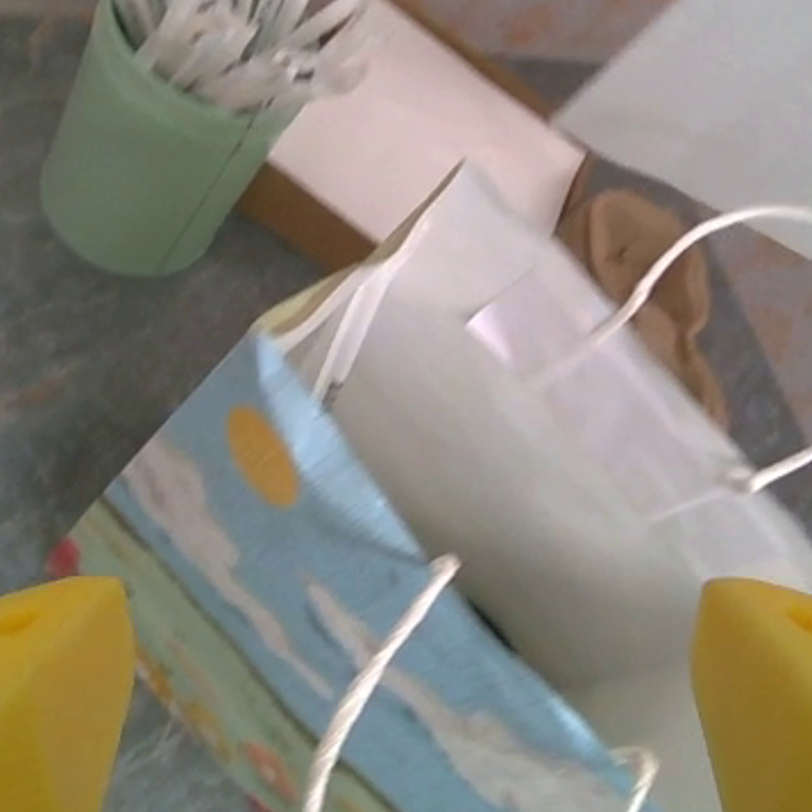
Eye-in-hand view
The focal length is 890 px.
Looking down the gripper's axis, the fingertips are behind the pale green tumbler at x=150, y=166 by 344 millimeters.
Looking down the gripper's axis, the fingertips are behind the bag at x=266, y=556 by 134 millimeters.
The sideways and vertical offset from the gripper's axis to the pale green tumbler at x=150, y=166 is 127 millimeters to the left and 63 millimeters down.
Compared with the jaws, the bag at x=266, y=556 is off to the left.
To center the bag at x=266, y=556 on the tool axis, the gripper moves 43 millimeters to the left and 115 millimeters down.
